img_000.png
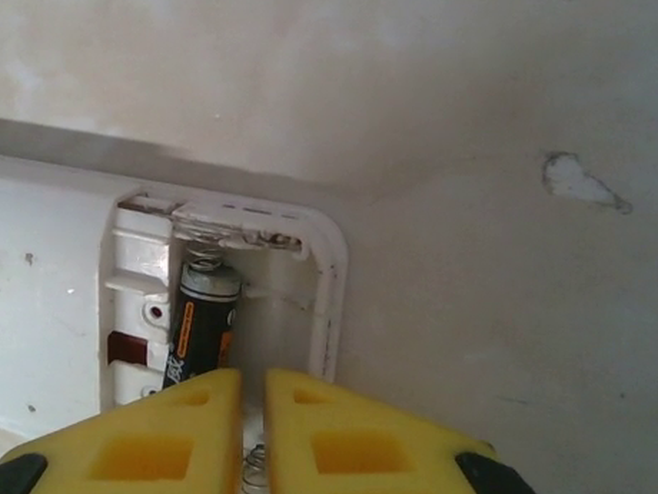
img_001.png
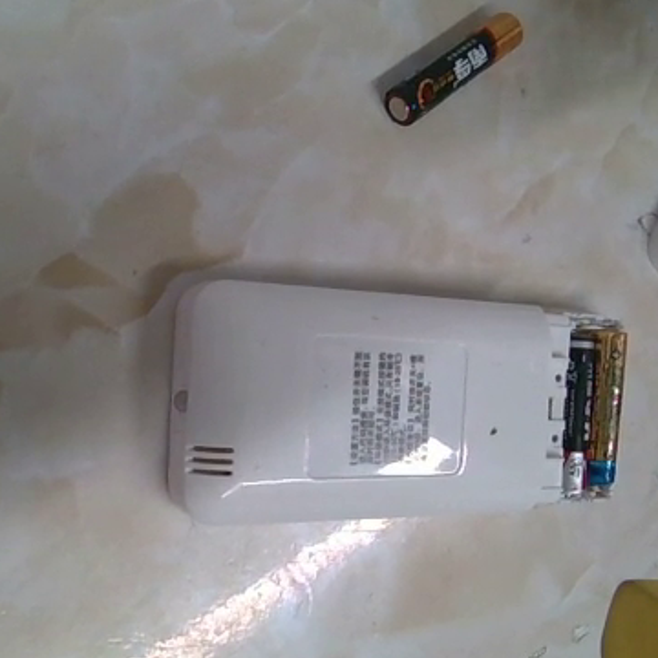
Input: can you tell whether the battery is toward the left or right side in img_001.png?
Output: right
